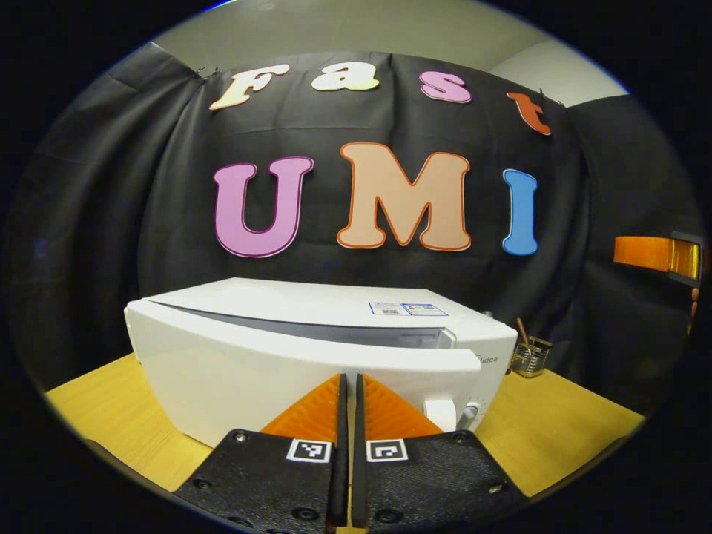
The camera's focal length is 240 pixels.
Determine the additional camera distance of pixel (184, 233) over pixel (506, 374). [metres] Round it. 0.10
